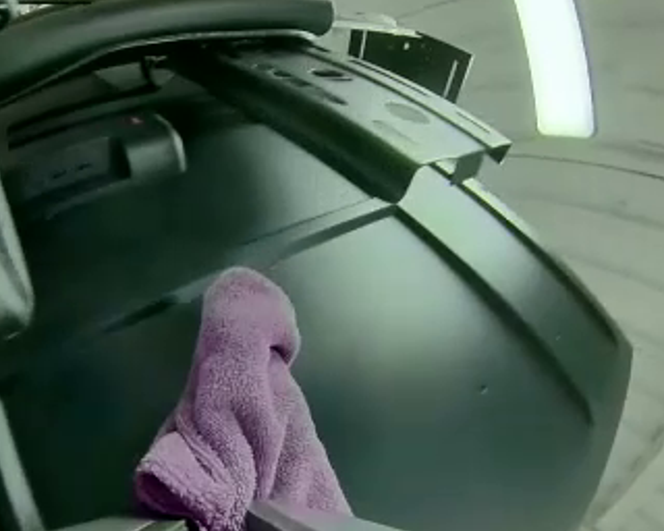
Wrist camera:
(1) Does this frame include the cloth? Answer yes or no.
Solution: Yes.
